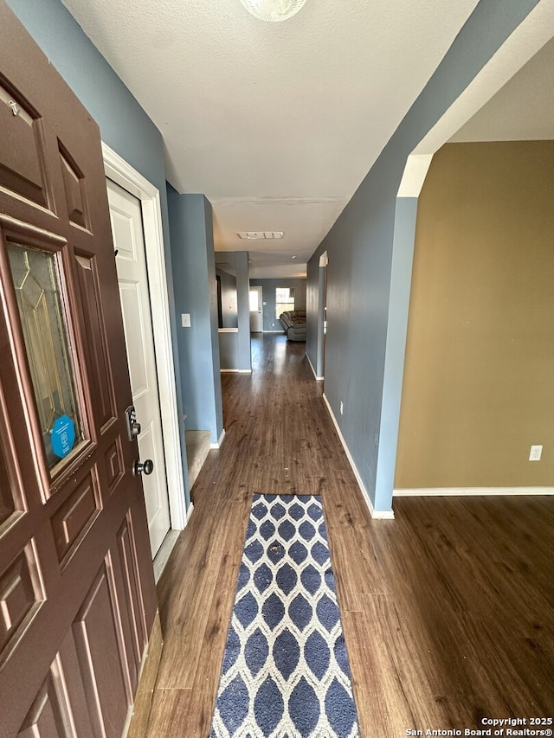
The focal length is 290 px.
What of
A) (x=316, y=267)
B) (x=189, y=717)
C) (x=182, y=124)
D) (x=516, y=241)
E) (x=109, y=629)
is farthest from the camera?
(x=316, y=267)

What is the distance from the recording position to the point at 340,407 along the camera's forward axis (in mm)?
3240

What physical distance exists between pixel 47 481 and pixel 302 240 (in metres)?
4.56

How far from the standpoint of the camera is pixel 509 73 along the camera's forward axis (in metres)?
0.94

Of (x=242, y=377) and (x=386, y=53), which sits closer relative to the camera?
(x=386, y=53)

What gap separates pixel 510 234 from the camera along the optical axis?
6.23ft

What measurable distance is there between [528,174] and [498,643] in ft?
8.37

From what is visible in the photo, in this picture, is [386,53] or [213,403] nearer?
[386,53]

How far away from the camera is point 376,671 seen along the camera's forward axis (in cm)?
118

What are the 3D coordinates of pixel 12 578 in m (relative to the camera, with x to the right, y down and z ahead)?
(-0.48, 0.38, 0.52)

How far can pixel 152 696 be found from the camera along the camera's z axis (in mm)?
1105

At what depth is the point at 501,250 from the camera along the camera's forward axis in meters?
1.92

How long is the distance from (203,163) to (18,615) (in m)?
2.35

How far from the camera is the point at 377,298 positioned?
77.8 inches

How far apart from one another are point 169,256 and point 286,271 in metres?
7.62

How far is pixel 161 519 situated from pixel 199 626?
2.16 ft

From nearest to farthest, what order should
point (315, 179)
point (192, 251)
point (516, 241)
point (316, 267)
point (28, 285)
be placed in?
point (28, 285), point (516, 241), point (315, 179), point (192, 251), point (316, 267)

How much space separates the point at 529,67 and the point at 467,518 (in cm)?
245

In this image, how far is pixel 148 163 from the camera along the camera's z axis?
4.91 ft

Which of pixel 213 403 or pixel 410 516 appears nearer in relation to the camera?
pixel 410 516

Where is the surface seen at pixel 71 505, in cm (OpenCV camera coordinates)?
(-51, 34, 72)

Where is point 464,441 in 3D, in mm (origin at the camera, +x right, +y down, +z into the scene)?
(1401, 543, 2182)

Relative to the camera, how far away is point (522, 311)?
6.56ft
